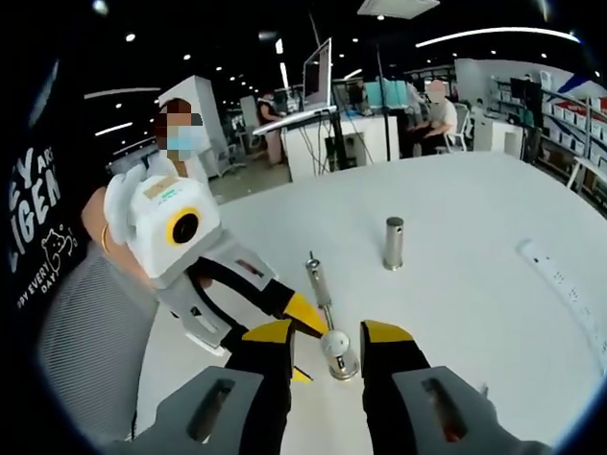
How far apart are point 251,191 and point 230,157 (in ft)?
6.253

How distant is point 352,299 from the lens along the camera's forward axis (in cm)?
21.1

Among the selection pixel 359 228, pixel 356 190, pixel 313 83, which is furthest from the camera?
pixel 313 83

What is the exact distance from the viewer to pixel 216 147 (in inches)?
148.18

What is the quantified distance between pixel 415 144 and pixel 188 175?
94.37 inches

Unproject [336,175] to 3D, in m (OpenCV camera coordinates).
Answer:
(0.088, -0.141, 0.532)

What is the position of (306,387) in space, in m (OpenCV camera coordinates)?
(0.000, 0.141, 0.139)

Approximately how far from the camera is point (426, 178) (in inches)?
16.39

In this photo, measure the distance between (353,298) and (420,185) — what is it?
1.050 feet

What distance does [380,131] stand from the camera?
1753 mm

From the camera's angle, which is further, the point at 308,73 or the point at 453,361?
the point at 308,73

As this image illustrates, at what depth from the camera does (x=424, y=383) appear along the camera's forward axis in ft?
0.123

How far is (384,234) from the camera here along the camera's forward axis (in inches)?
11.33

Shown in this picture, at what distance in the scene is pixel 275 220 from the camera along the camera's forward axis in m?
0.399

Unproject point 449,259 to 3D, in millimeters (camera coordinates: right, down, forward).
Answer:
(188, 41, 212)

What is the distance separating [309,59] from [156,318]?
3.118 ft

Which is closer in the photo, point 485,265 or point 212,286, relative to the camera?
point 485,265

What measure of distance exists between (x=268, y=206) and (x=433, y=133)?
2.258 m

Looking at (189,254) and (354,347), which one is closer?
(189,254)

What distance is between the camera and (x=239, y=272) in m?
0.158

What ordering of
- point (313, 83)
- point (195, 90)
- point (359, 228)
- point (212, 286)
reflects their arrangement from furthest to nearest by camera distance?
1. point (195, 90)
2. point (313, 83)
3. point (359, 228)
4. point (212, 286)

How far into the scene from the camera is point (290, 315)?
14.4 cm

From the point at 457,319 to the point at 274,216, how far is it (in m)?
0.359
